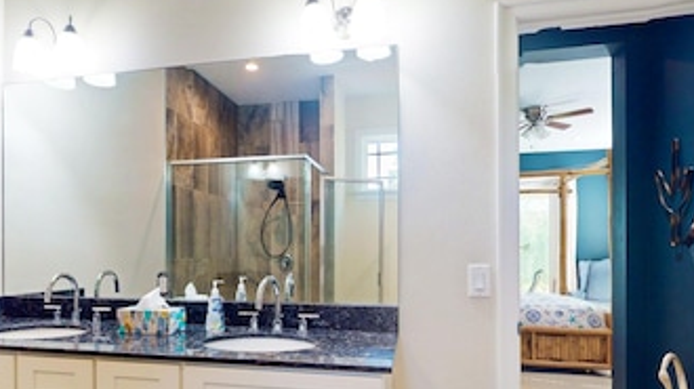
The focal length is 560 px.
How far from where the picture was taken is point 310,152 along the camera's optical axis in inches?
90.7

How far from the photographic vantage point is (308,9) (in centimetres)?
223

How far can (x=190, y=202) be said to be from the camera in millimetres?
2387

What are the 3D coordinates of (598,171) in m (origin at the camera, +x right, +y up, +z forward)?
(2.89, 0.23, 6.95)

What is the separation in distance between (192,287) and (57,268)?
2.17 feet

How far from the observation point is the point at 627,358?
3.12m

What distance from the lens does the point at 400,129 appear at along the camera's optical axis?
2185 millimetres

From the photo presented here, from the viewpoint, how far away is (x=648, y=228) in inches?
123

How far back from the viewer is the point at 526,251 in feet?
24.7

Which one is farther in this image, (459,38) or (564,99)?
(564,99)

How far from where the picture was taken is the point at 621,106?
129 inches

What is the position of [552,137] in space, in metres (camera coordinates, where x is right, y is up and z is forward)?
(2.23, 0.59, 6.58)

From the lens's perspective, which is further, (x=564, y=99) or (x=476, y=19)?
(x=564, y=99)

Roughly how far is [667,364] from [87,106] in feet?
9.47

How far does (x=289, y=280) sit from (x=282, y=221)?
0.80 feet

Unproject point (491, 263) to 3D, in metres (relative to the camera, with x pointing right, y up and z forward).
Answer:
(0.51, -0.26, 2.07)

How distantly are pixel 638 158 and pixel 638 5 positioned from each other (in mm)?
1323

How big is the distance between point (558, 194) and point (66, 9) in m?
6.28

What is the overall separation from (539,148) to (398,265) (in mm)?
5435

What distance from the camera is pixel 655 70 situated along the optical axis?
10.4 ft

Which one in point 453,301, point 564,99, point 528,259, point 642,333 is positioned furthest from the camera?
point 528,259

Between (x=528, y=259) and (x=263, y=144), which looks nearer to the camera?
(x=263, y=144)

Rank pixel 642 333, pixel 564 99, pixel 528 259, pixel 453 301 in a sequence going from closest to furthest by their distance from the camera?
pixel 453 301, pixel 642 333, pixel 564 99, pixel 528 259
